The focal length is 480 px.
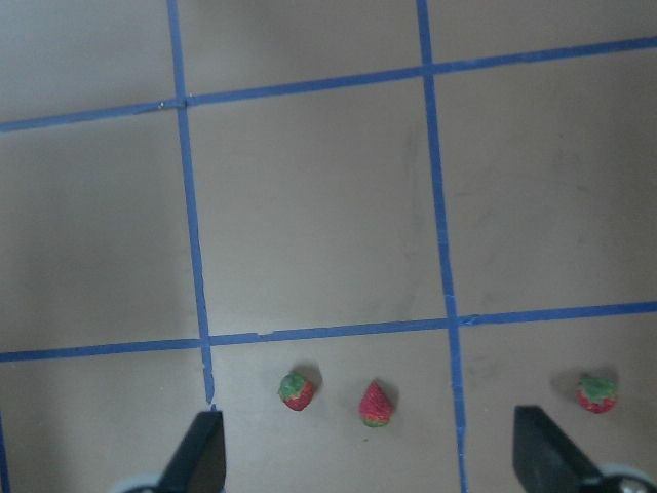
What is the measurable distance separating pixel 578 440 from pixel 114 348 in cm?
46.3

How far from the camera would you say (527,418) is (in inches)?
5.35

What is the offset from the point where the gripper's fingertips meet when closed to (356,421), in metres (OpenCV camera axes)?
(0.014, 0.112, 0.307)

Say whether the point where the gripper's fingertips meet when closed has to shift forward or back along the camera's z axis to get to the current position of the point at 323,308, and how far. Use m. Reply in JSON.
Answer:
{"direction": "forward", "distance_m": 0.306}

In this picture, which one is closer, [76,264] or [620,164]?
[620,164]

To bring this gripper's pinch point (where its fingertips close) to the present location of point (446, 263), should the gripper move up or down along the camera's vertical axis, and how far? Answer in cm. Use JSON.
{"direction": "up", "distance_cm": 4.3}

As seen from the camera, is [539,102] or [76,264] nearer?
[539,102]

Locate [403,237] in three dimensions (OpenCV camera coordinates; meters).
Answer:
(0.071, -0.010, 0.456)

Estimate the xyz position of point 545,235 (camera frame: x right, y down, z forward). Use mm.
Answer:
(201, -12, 444)

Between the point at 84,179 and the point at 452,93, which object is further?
the point at 84,179

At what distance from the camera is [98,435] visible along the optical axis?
1.611ft

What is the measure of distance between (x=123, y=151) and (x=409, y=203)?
0.289 meters

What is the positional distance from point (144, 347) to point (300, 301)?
0.549 ft

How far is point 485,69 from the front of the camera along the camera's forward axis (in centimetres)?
44.4

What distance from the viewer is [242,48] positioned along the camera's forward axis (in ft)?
1.525

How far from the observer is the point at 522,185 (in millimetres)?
444

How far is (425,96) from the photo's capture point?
45.0 centimetres

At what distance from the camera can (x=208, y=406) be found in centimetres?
48.0

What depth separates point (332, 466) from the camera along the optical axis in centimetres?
47.1

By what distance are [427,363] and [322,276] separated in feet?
0.428

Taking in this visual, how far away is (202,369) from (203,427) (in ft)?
1.197

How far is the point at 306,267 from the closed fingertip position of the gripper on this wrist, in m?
0.310

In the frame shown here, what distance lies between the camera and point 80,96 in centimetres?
48.1

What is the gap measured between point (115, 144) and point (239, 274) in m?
0.182

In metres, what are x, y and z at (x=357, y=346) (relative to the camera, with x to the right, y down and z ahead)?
(0.027, 0.096, 0.464)
